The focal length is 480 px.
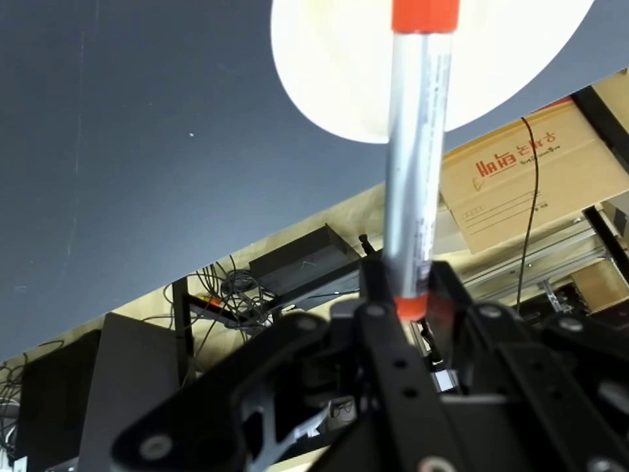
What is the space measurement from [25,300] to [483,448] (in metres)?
0.404

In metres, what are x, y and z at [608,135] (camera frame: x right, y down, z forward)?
(0.715, -0.245, 1.160)

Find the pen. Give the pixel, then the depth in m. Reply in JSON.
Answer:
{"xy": [417, 151], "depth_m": 0.136}

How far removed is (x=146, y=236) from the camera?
356 mm

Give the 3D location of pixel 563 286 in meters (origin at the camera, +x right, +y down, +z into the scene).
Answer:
(1.466, 0.295, 2.803)

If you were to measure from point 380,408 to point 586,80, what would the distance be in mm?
317

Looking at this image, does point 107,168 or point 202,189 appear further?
point 202,189

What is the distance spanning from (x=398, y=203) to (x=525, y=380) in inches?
2.67

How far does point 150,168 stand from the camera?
300 millimetres

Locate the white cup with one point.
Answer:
(326, 72)

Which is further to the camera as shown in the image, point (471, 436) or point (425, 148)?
point (425, 148)

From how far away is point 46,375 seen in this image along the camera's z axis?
6.754 ft

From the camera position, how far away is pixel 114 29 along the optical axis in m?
0.221

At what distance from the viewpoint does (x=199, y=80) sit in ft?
0.833

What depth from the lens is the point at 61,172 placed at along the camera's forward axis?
0.286 m

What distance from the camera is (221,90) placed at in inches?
10.34

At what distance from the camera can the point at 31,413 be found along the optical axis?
6.629 feet

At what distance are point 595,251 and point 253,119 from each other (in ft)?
8.945

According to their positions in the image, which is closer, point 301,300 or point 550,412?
point 550,412
